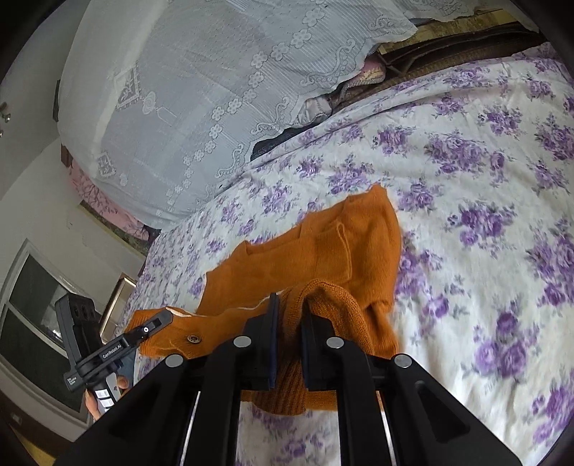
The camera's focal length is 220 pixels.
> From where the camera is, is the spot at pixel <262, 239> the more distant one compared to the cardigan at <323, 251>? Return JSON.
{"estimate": true}
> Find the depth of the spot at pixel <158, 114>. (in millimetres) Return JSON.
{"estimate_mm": 543}
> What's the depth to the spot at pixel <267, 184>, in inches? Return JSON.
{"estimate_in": 17.0}
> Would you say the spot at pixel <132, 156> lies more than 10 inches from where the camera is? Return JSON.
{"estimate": true}
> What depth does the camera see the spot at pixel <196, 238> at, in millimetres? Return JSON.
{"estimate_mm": 592}
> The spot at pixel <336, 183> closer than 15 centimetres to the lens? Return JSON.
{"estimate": false}
